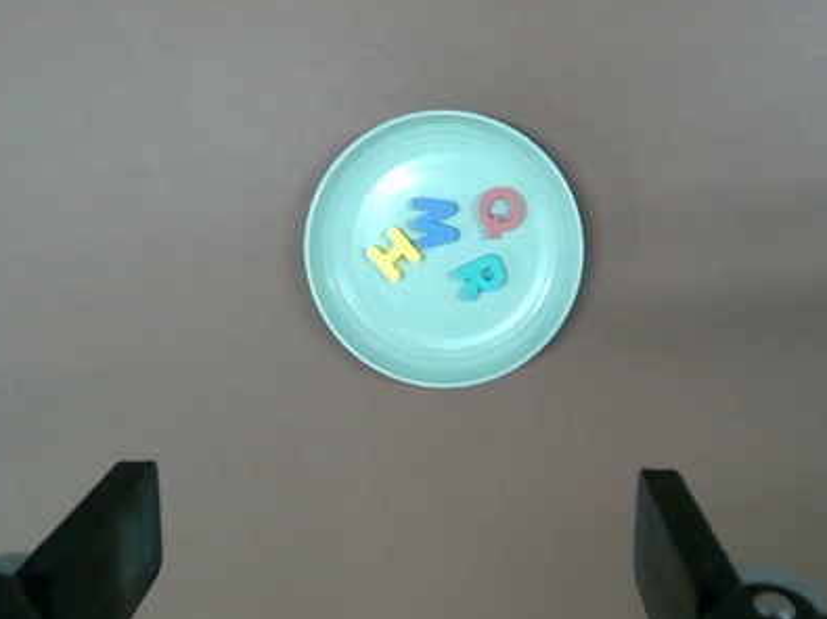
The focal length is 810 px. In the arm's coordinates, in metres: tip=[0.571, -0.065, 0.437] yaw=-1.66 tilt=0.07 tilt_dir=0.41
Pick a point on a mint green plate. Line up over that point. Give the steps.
Mint green plate: pixel (482, 289)
Going straight down, the gripper lands at: (457, 271)
Error right in the picture ≈ 0.018 m
Error up in the picture ≈ -0.012 m
Picture right, in the arm's axes = (cos(yaw), sin(yaw)) = (cos(-1.66), sin(-1.66)) = (-0.089, -0.996)
Picture up, in the arm's axes = (-sin(yaw), cos(yaw)) = (0.996, -0.089)
Move = error right * picture right + error up * picture up = 0.018 * (-0.089, -0.996) + (-0.012) * (0.996, -0.089) = (-0.014, -0.017) m
New position = tip + move = (0.571, -0.065) + (-0.014, -0.017) = (0.557, -0.082) m
Length of the move = sqrt((-0.014)^2 + (-0.017)^2) = 0.022 m
Lined up already (within 0.02 m)? 0.022 >= 0.02, so no
